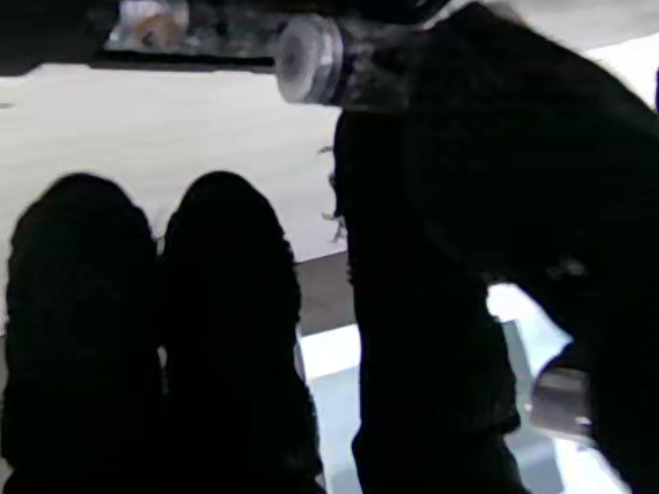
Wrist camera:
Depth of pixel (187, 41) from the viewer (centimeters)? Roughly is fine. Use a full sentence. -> Pixel (187, 41) appears at a camera distance of 9 centimeters.
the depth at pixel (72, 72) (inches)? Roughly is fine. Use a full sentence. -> The range from the camera to pixel (72, 72) is 5 inches.
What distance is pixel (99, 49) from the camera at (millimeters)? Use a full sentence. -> The distance between the lens and pixel (99, 49) is 89 millimeters.
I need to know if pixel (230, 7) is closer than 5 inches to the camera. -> yes
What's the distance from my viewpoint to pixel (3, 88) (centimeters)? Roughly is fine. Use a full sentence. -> Measured from the camera, pixel (3, 88) is 12 centimeters away.
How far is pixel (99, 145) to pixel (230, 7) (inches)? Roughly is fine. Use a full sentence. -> As the crow flies, pixel (99, 145) to pixel (230, 7) is 3 inches.
